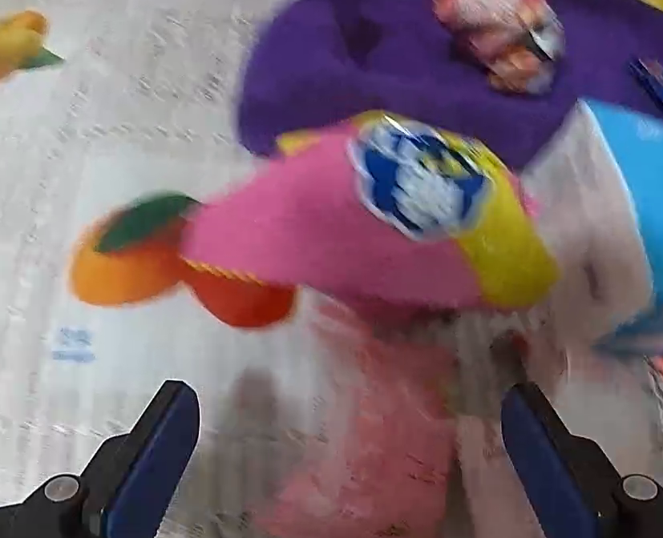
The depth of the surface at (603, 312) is 6 in.
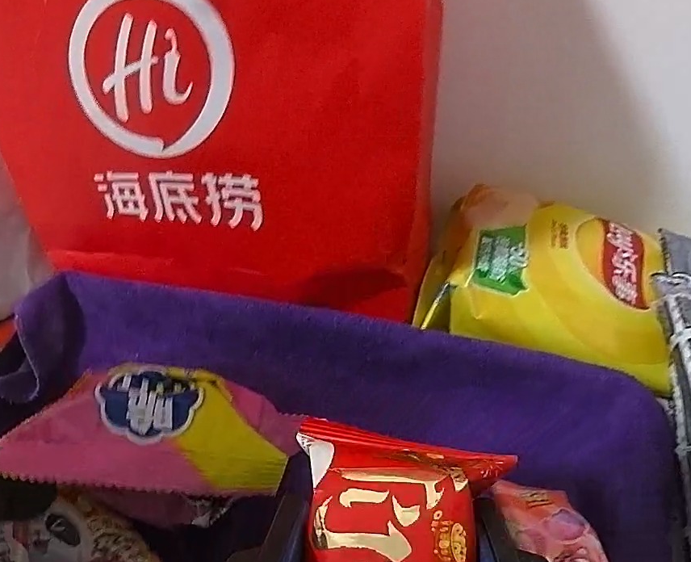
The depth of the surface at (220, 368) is 10 in.
